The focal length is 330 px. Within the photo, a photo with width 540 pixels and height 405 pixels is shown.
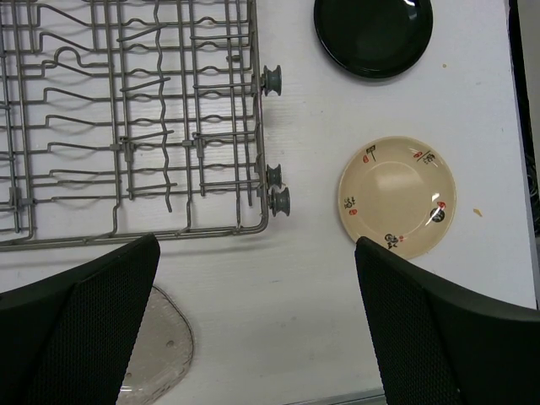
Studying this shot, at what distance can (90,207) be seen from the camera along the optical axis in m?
0.389

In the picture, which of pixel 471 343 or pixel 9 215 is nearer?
pixel 471 343

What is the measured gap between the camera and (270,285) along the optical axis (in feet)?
1.341

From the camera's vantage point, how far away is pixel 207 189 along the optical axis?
396mm

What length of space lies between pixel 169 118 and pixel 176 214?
0.379ft

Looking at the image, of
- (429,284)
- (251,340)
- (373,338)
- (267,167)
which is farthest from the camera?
(251,340)

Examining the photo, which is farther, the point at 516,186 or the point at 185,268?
the point at 516,186

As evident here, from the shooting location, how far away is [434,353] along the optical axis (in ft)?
0.260

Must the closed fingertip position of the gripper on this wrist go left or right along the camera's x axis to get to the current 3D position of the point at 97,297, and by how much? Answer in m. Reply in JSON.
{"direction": "left", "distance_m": 0.045}

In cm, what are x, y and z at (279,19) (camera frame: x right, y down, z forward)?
(1.2, -23.2, 40.5)

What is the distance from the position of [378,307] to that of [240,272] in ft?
0.982

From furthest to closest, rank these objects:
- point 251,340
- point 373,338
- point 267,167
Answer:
point 251,340, point 267,167, point 373,338

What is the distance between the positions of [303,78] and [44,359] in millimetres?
397

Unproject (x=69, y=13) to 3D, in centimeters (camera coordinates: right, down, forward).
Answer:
(-23.5, -22.8, 38.3)

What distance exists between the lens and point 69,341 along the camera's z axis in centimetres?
8.4

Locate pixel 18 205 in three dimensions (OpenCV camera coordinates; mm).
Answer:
(-292, -3, 379)

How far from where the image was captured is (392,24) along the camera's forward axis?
1.360 feet

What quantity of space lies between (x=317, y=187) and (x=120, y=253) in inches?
12.51

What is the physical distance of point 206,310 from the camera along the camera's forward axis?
0.403m

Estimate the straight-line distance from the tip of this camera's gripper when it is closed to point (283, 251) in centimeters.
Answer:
26.3

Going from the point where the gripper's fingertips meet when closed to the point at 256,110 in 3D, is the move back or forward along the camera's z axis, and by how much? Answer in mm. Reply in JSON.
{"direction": "forward", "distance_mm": 180}

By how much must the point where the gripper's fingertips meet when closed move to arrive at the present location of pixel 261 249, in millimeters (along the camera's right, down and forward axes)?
(-4, 35, 258)

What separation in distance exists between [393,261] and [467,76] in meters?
0.427

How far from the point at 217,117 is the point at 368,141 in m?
0.190

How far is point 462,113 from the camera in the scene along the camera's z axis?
0.428 meters

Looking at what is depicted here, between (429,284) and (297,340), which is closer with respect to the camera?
(429,284)

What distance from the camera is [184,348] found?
15.56 inches
